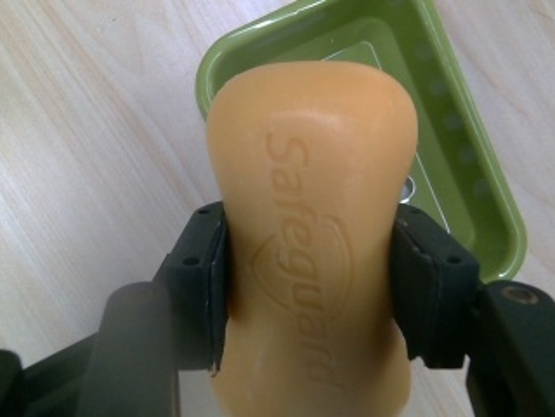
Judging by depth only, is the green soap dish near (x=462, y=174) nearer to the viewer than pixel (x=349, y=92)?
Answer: No.
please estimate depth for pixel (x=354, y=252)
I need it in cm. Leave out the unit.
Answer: 6.9
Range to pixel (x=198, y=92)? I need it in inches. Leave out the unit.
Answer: 5.5
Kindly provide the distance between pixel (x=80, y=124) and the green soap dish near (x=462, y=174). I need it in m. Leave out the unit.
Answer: 0.171
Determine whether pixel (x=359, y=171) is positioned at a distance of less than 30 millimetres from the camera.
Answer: No.
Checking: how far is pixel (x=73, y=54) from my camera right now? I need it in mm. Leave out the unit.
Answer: 174
